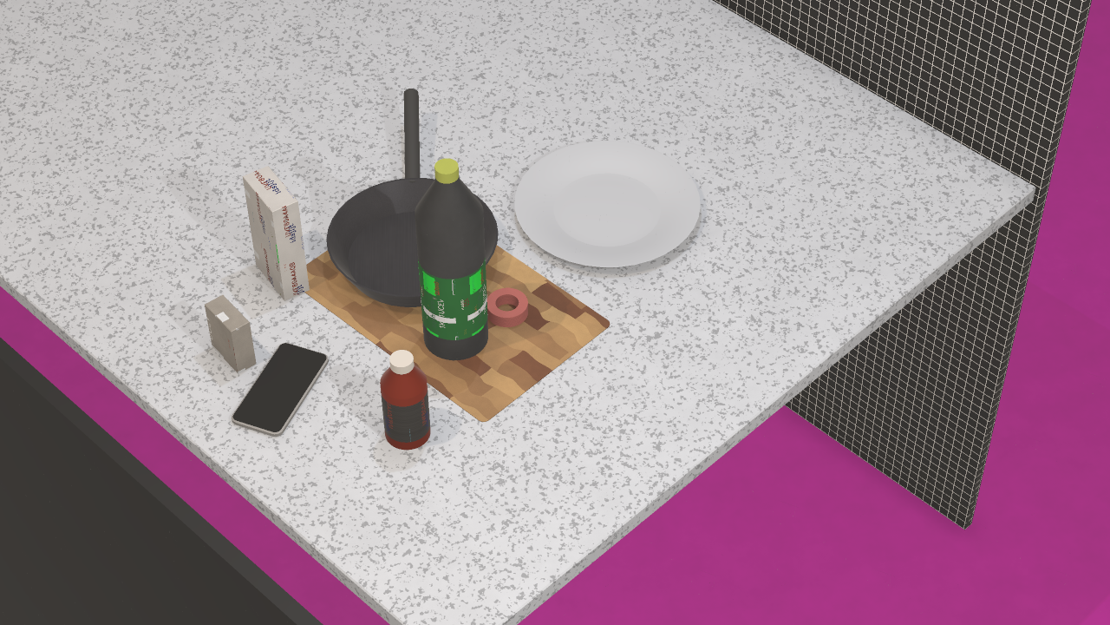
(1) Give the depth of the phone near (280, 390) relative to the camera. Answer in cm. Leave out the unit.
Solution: 271
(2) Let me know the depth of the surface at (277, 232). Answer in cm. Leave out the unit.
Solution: 274
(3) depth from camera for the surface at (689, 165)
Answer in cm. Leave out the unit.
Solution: 303
